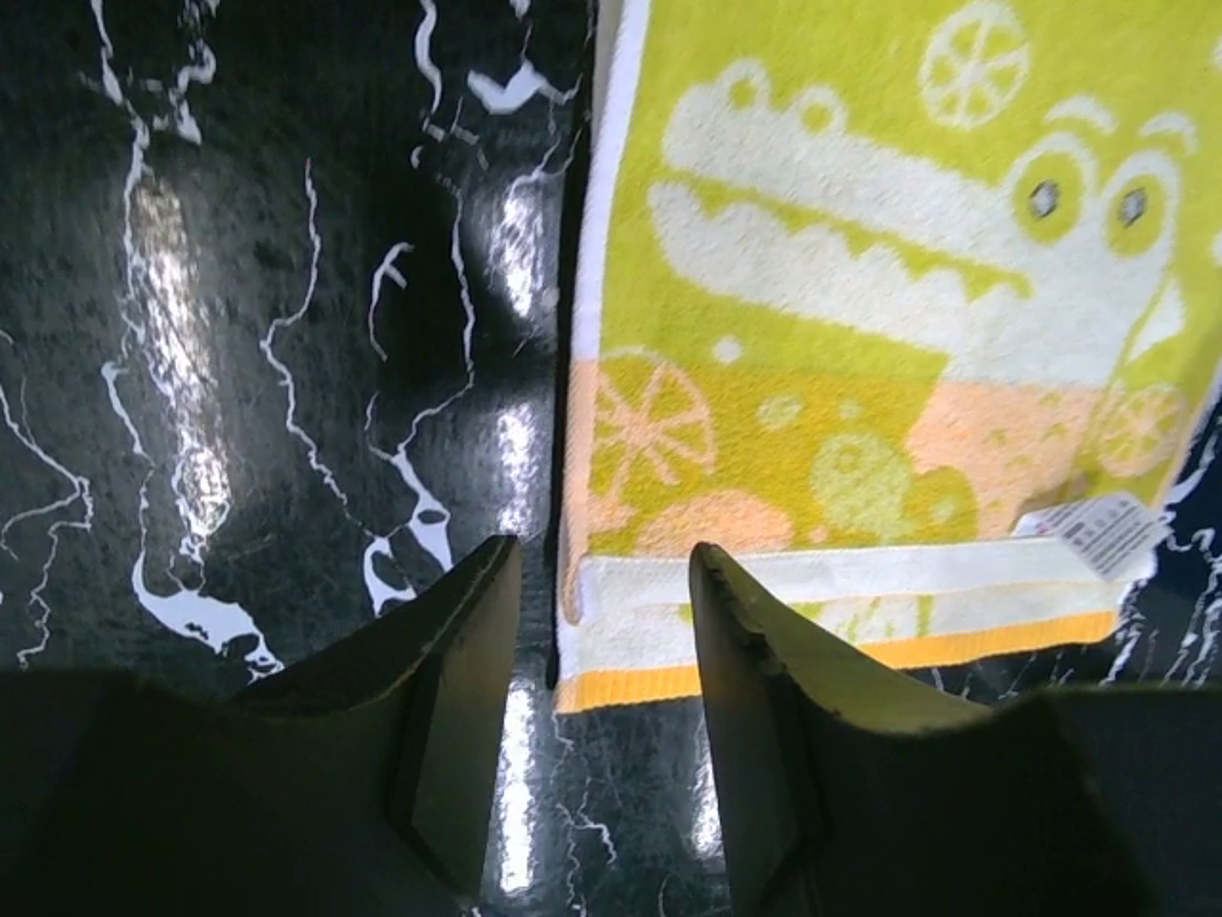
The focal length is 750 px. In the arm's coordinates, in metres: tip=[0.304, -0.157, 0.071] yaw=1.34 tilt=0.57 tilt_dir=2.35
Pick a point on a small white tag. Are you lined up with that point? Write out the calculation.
Small white tag: pixel (1110, 530)
Spot straight below the gripper: (534, 454)
Error right in the picture ≈ 0.220 m
Error up in the picture ≈ -0.051 m
Picture right, in the arm's axes = (cos(yaw), sin(yaw)) = (cos(1.34), sin(1.34)) = (0.229, 0.973)
Picture up, in the arm's axes = (-sin(yaw), cos(yaw)) = (-0.973, 0.229)
Move = error right × picture right + error up × picture up = 0.220 × (0.229, 0.973) + (-0.051) × (-0.973, 0.229) = (0.100, 0.202) m
Goal = tip + move = (0.304, -0.157) + (0.100, 0.202) = (0.404, 0.045) m
Distance to move = √(0.100² + 0.202²) = 0.225 m
Lined up (within 0.02 m)? 0.225 ≥ 0.02, so no
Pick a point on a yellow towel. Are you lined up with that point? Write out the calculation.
Yellow towel: pixel (902, 243)
Spot straight below the gripper: (534, 454)
Error right in the picture ≈ 0.100 m
Error up in the picture ≈ 0.055 m
Picture right, in the arm's axes = (cos(yaw), sin(yaw)) = (cos(1.34), sin(1.34)) = (0.229, 0.973)
Picture up, in the arm's axes = (-sin(yaw), cos(yaw)) = (-0.973, 0.229)
Move = error right × picture right + error up × picture up = 0.100 × (0.229, 0.973) + 0.055 × (-0.973, 0.229) = (-0.031, 0.110) m
Goal = tip + move = (0.304, -0.157) + (-0.031, 0.110) = (0.273, -0.047) m
Distance to move = √((-0.031)² + 0.110²) = 0.114 m
Lined up (within 0.02 m)? 0.114 ≥ 0.02, so no
